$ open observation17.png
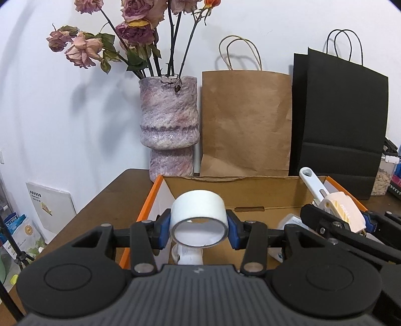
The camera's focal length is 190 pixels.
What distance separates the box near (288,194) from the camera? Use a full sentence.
In this image, the depth of the box near (288,194) is roughly 13.0 inches.
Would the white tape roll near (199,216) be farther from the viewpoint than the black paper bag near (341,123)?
no
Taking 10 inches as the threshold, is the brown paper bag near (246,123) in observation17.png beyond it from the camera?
yes
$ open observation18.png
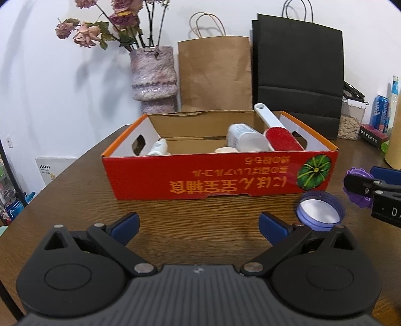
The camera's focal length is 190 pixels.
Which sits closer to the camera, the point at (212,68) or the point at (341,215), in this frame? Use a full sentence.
Of the point at (212,68) and the point at (341,215), the one in front from the camera's view is the point at (341,215).
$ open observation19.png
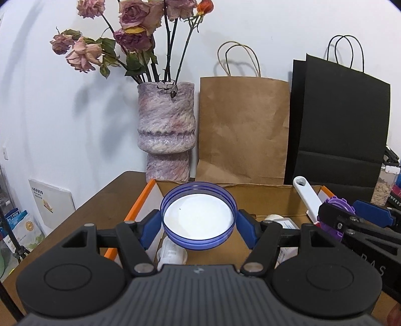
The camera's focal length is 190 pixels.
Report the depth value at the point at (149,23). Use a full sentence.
From the viewpoint of this photo, the point at (149,23) is 9.0 inches away.
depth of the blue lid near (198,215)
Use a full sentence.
The blue lid near (198,215) is at a depth of 6.1 inches.
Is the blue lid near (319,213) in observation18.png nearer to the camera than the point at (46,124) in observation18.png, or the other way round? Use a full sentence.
Of the two, the point at (46,124) in observation18.png and the blue lid near (319,213) in observation18.png, the one nearest the camera is the blue lid near (319,213) in observation18.png.
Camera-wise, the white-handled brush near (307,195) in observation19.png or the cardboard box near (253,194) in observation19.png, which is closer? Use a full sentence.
When the white-handled brush near (307,195) in observation19.png and the cardboard box near (253,194) in observation19.png are compared by distance to the camera, the closer is the white-handled brush.
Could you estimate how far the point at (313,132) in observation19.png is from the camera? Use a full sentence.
The camera sees the point at (313,132) in observation19.png at a depth of 12.5 inches.
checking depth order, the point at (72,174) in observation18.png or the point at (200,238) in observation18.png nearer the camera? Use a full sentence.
When the point at (72,174) in observation18.png and the point at (200,238) in observation18.png are compared by distance to the camera, the closer is the point at (200,238) in observation18.png.
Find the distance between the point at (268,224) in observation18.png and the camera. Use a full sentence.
The point at (268,224) in observation18.png lies at roughly 4.7 inches from the camera.
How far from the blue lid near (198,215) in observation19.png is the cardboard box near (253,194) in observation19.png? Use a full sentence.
Going straight from the cardboard box near (253,194) in observation19.png to the blue lid near (198,215) in observation19.png covers 7.7 inches.
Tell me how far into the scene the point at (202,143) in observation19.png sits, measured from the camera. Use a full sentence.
The distance from the camera to the point at (202,143) in observation19.png is 17.2 inches.
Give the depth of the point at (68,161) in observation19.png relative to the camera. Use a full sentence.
Judging by eye, the point at (68,161) in observation19.png is 24.1 inches from the camera.
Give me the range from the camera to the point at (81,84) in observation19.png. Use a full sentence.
The depth at the point at (81,84) in observation19.png is 19.3 inches.
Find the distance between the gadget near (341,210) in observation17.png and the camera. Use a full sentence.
The gadget near (341,210) in observation17.png lies at roughly 4.4 inches from the camera.
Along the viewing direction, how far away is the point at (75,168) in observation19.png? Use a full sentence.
Looking through the camera, the point at (75,168) in observation19.png is about 24.2 inches away.
